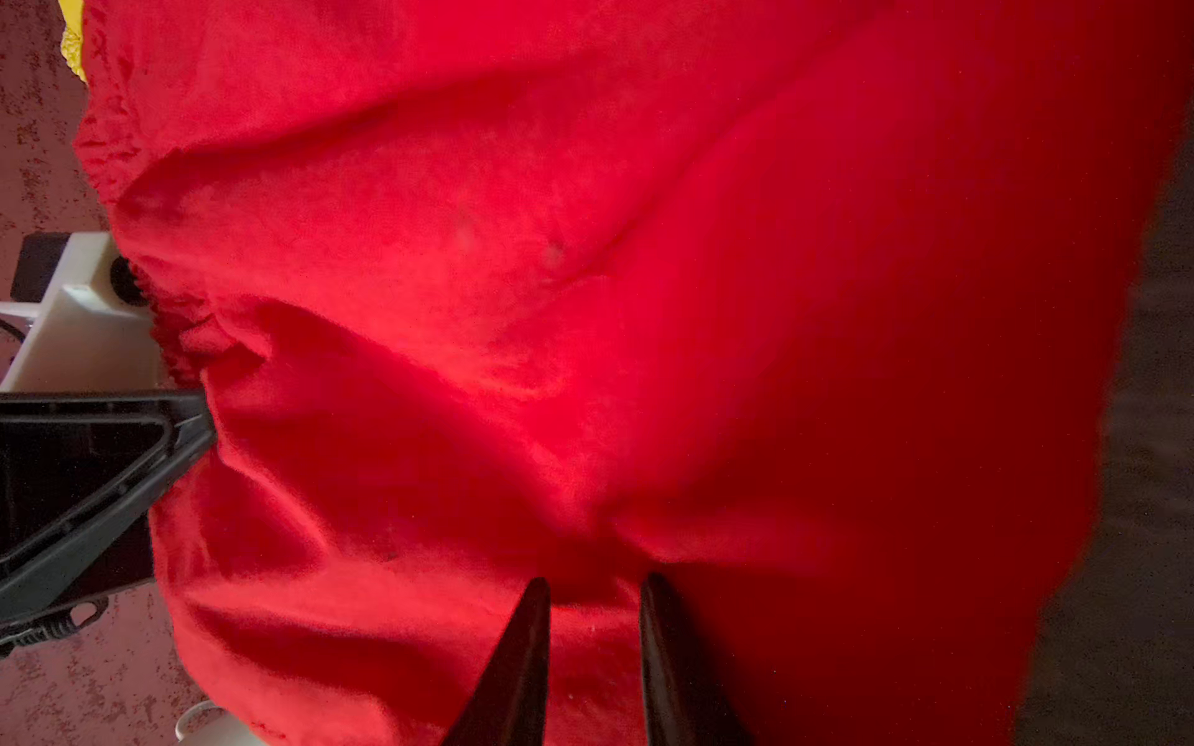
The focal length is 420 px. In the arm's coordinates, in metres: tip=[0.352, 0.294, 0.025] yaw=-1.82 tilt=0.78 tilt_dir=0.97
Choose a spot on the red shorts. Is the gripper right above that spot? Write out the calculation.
Red shorts: at (583, 290)
Where the gripper would land: (585, 602)
Gap right in the image: about 0.002 m
Gap up in the image: about 0.065 m
Image right, in the arm's axes = (cos(yaw), sin(yaw)) = (cos(-1.82), sin(-1.82)) = (-0.247, -0.969)
Image up, in the arm's axes = (-sin(yaw), cos(yaw)) = (0.969, -0.247)
Move = gap right * image right + gap up * image up = 0.002 * (-0.247, -0.969) + 0.065 * (0.969, -0.247) = (0.062, -0.018) m
Goal = tip + move = (0.352, 0.294) + (0.062, -0.018) = (0.414, 0.276) m
Distance to move = sqrt(0.062^2 + (-0.018)^2) = 0.065 m
Lined up (within 0.02 m)? 0.065 >= 0.02, so no
